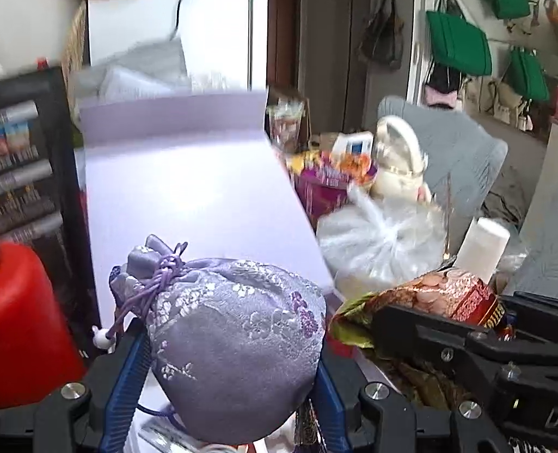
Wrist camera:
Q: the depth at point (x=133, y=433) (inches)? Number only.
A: 8.1
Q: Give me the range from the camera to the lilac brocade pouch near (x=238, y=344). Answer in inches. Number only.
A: 3.4
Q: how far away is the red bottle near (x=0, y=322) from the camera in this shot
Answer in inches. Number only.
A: 5.4
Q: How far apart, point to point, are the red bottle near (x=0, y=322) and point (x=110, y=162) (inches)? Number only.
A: 9.0
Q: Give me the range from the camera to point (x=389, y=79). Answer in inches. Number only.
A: 78.3
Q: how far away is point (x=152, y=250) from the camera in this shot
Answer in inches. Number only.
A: 4.3
